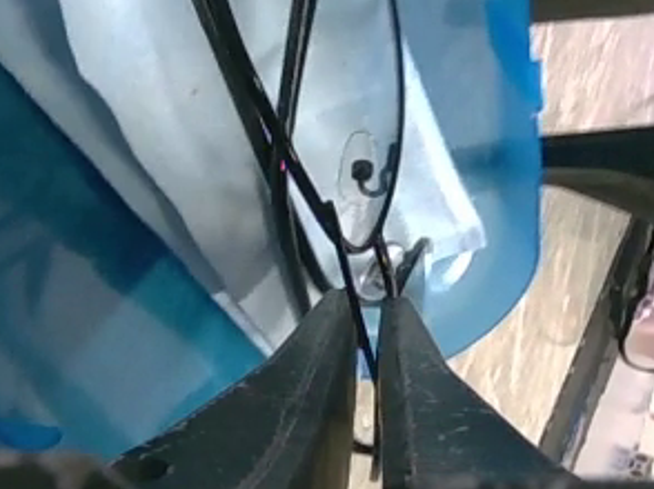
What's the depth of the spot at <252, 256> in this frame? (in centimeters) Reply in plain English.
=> From the lens, the spot at <252, 256> is about 14.9 cm away.
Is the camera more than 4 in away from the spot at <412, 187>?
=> yes
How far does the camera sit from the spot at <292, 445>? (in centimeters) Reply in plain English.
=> In camera coordinates, the spot at <292, 445> has a depth of 8.4 cm.
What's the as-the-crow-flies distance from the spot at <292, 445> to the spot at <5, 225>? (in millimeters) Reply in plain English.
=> The real-world distance between the spot at <292, 445> and the spot at <5, 225> is approximately 64 mm.
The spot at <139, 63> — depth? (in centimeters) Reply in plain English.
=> From the lens, the spot at <139, 63> is about 11.7 cm away.
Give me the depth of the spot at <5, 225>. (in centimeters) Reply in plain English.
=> In camera coordinates, the spot at <5, 225> has a depth of 12.7 cm.
